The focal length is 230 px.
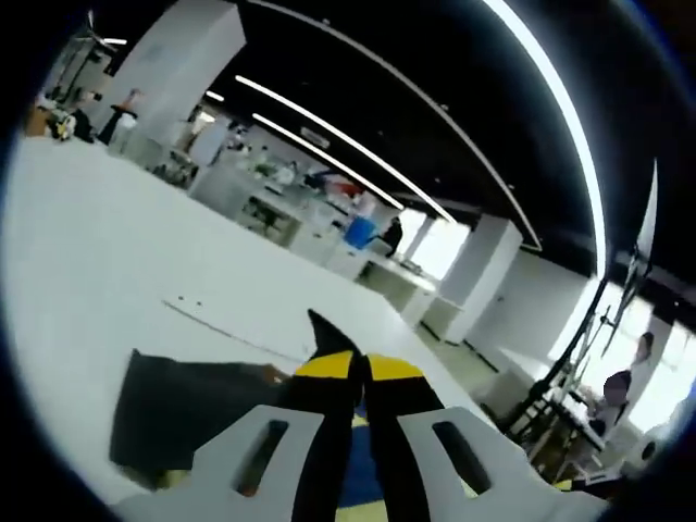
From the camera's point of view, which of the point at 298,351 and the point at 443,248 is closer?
the point at 298,351

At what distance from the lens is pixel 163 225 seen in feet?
1.364

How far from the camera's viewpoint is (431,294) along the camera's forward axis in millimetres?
3021

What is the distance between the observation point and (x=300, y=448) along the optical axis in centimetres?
4.3

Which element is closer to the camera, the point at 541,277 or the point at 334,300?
the point at 334,300

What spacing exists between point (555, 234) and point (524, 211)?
778 mm

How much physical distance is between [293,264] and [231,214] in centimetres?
102.2

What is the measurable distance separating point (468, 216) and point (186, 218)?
18.389 ft

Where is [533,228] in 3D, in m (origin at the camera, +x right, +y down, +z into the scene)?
(3.322, -0.514, 3.429)

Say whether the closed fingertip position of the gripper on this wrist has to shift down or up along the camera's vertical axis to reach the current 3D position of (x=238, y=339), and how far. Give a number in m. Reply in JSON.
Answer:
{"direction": "down", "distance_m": 0.075}

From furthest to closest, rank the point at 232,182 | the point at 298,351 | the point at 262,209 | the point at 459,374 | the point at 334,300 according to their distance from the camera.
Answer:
the point at 262,209 → the point at 459,374 → the point at 232,182 → the point at 334,300 → the point at 298,351

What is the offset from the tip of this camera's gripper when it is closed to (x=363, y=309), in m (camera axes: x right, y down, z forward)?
(0.023, 0.129, 0.640)

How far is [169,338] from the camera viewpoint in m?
0.202

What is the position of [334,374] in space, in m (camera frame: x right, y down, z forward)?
(-0.009, 0.047, 0.084)

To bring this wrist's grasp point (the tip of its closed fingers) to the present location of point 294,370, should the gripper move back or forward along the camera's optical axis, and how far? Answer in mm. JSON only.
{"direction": "forward", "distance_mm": 188}

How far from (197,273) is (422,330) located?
13.098ft

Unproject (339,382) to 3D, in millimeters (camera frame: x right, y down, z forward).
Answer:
(-7, 48, 78)

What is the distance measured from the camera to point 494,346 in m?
3.840

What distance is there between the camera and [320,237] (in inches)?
89.83

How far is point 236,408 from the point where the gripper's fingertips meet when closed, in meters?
0.182

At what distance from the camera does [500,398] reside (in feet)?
4.586

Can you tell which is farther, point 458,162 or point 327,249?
point 458,162

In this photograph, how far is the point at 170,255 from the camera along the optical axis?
34.9 centimetres

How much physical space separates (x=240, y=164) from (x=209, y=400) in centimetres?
225.8

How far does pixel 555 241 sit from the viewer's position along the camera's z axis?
10.560ft

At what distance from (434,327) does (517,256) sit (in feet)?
8.471

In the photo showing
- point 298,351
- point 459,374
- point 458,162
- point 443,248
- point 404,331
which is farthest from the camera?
point 443,248
